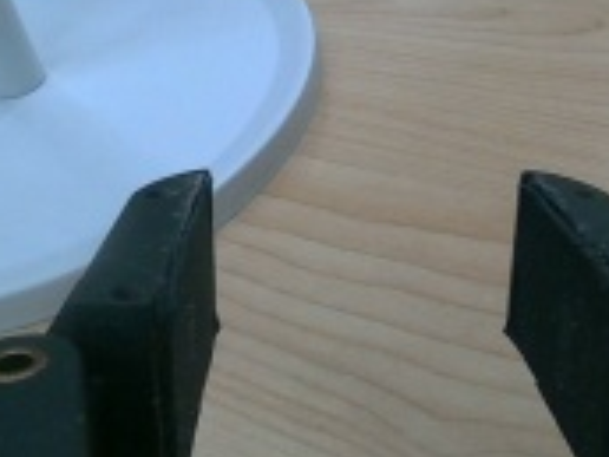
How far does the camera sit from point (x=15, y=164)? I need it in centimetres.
approximately 23.7cm
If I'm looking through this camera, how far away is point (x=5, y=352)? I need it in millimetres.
approximately 71mm
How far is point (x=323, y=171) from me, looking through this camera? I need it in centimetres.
approximately 22.6cm
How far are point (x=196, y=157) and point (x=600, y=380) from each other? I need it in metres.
approximately 0.161m
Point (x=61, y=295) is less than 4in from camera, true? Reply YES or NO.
NO
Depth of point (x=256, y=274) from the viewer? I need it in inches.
approximately 7.9in
